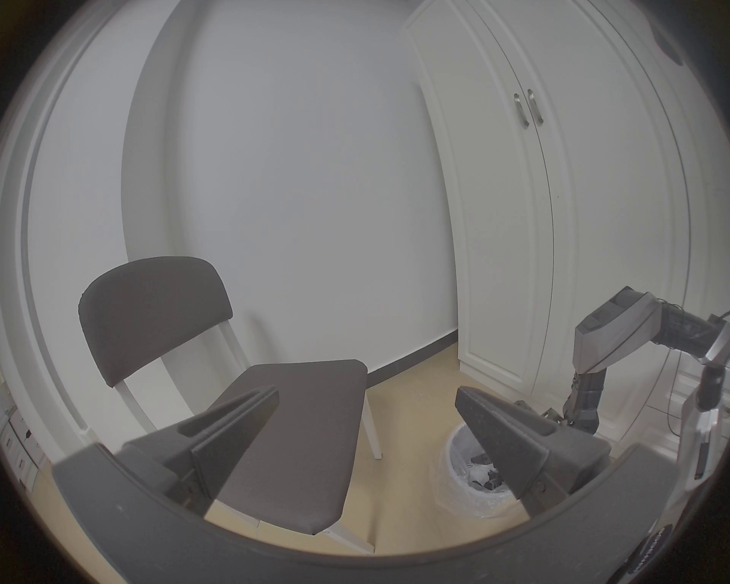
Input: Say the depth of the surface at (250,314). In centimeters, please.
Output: 68 centimeters
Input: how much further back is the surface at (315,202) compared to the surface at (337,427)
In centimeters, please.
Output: 42 centimeters
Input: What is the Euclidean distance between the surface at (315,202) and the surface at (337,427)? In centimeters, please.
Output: 73 centimeters
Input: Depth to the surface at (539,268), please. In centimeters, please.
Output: 46 centimeters
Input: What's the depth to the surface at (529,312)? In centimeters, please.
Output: 53 centimeters
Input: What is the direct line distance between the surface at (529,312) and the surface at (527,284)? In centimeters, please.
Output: 9 centimeters
